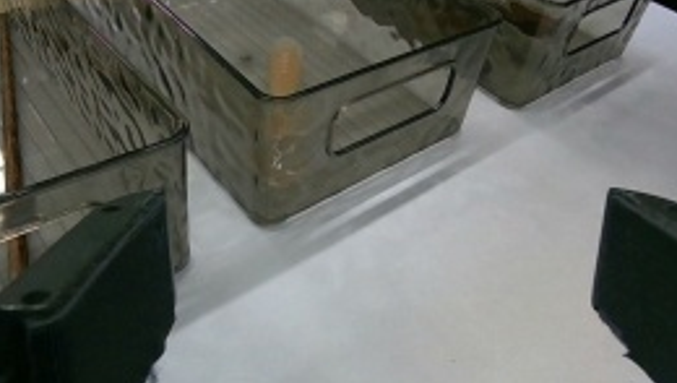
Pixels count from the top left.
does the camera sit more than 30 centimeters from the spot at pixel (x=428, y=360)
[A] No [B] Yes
[A] No
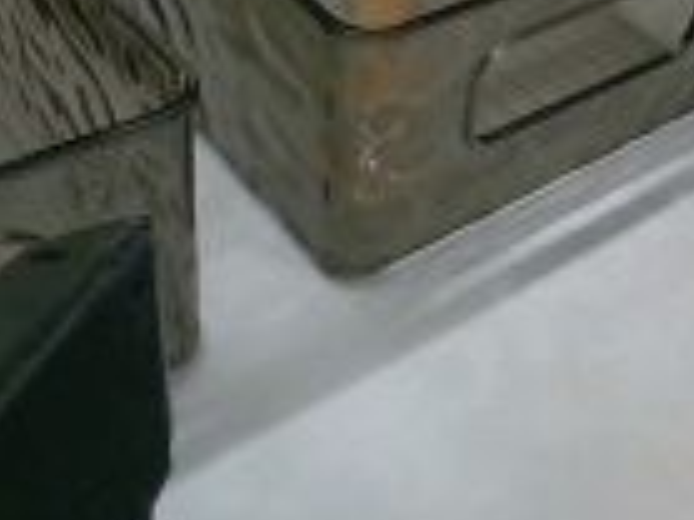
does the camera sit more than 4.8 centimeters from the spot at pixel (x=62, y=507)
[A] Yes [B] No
[A] Yes
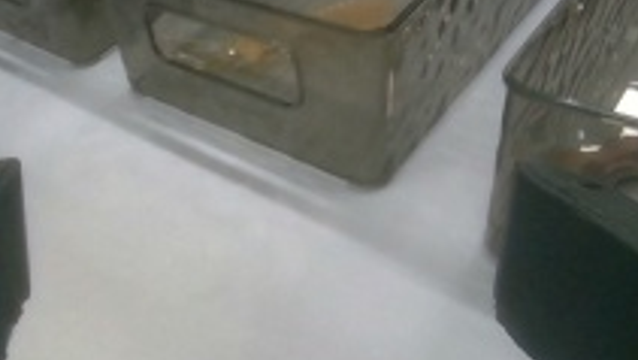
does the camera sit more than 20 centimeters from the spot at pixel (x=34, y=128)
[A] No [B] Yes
[B] Yes
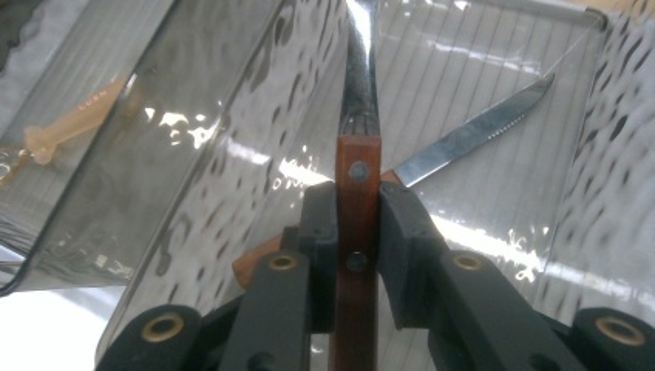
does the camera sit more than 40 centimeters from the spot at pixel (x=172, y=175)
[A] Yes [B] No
[B] No
